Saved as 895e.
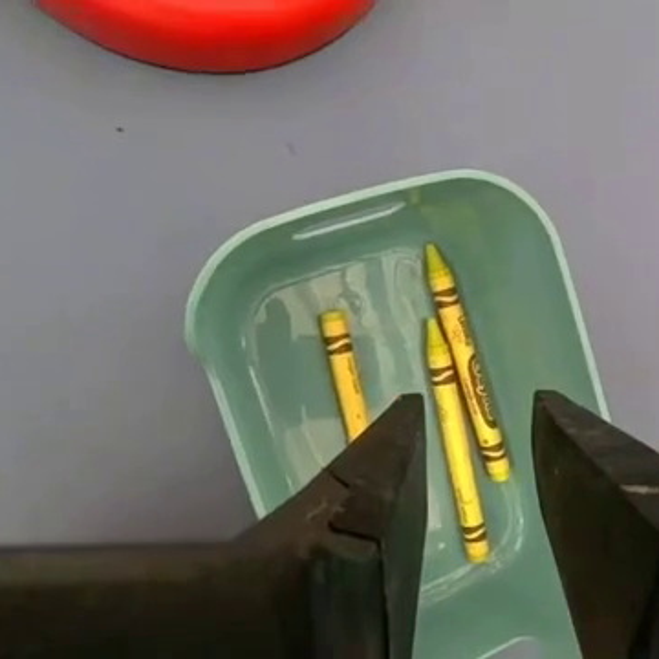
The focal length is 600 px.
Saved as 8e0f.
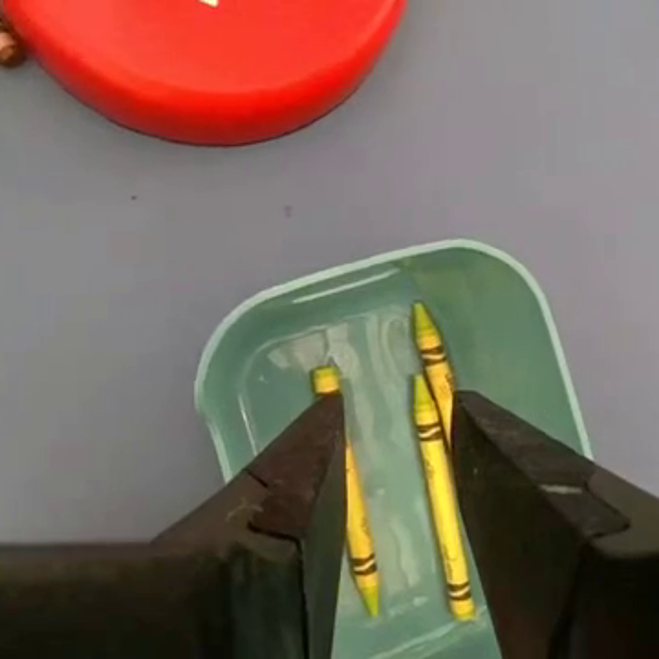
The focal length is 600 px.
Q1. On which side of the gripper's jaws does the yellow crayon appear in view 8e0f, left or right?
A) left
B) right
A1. B)

